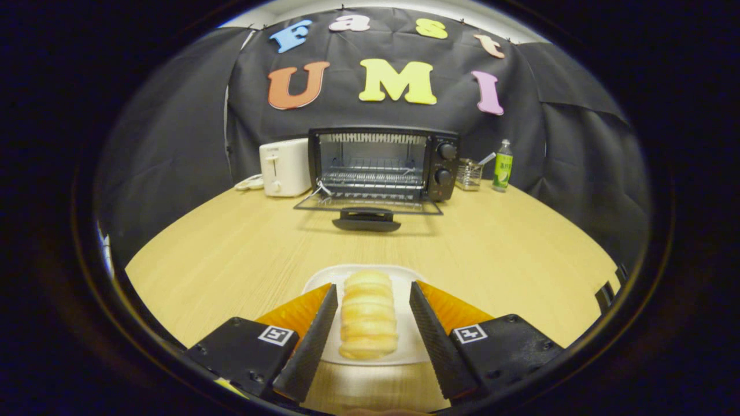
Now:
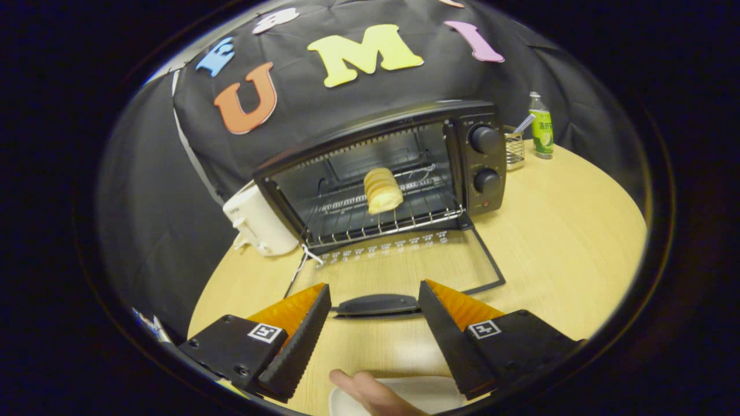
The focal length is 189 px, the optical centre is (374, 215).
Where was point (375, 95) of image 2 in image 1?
[390, 116]
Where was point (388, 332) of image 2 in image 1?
[363, 239]
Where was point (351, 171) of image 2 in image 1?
[355, 162]
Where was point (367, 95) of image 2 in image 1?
[385, 115]
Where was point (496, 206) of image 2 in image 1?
[446, 196]
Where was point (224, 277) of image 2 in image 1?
[219, 206]
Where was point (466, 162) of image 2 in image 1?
[433, 162]
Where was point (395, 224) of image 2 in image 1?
[380, 191]
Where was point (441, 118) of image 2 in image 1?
[427, 134]
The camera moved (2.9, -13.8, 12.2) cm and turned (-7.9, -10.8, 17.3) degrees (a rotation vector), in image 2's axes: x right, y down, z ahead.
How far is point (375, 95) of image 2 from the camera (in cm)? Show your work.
Match in image 1: (390, 116)
Lens distortion: too large to triangulate
Estimated depth ≈ 45.2 cm
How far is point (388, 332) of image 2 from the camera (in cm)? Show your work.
Match in image 1: (363, 239)
Lens distortion: too large to triangulate
Estimated depth ≈ 15.7 cm
